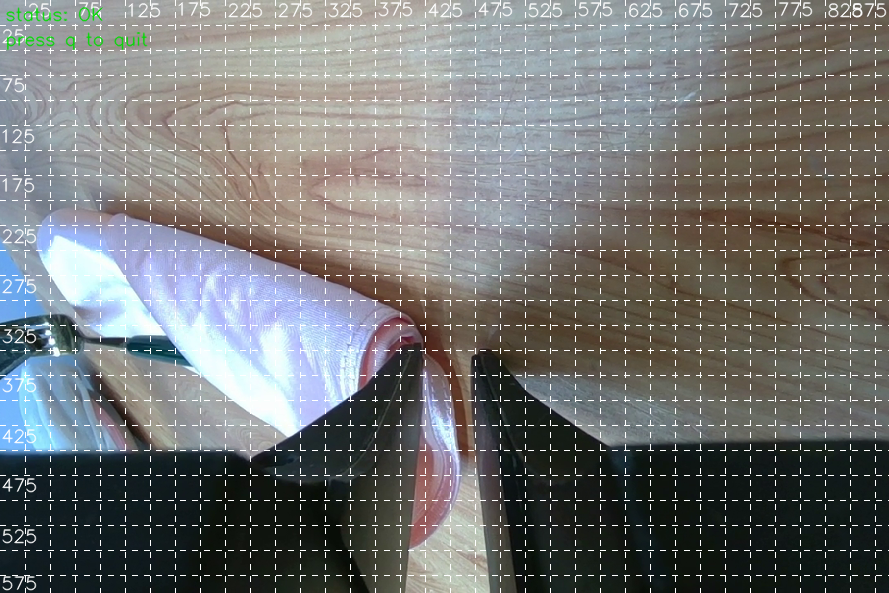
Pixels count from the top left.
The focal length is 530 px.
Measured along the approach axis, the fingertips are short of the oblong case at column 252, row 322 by 0.030 m.
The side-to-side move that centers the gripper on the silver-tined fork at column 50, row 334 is 0.227 m left.
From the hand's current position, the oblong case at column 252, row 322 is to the left.
